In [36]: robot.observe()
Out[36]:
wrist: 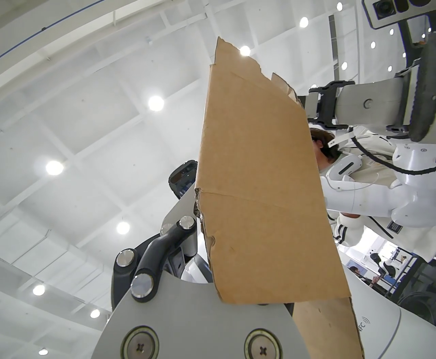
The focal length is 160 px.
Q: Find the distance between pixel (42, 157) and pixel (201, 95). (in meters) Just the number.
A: 2.39
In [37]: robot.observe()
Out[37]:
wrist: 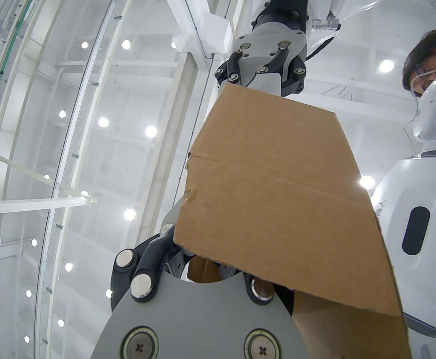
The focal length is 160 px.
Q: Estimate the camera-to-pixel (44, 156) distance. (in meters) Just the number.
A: 3.87
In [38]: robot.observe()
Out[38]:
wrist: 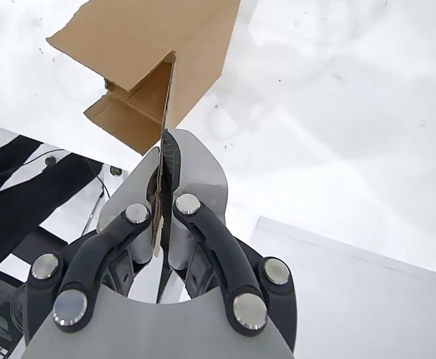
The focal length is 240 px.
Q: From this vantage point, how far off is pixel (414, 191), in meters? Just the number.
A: 0.29
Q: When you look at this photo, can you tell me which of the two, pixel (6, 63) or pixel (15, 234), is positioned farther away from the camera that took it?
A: pixel (15, 234)
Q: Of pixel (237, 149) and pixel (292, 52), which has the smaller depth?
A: pixel (292, 52)
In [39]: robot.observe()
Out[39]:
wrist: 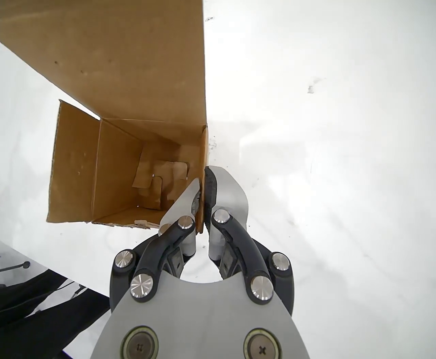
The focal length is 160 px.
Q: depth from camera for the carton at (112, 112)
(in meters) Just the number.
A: 0.14
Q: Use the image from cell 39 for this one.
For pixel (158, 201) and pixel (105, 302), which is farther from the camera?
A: pixel (105, 302)
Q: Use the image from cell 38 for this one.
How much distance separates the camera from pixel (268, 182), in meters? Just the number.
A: 0.33
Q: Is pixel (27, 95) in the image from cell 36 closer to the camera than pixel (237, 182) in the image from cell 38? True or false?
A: false
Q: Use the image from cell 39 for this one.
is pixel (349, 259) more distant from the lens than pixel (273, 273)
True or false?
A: true
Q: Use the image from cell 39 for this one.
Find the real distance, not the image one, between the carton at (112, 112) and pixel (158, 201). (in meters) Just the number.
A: 0.12
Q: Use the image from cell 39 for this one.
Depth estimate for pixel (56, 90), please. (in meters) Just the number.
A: 0.27
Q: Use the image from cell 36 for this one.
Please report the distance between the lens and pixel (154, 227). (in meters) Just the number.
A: 3.13
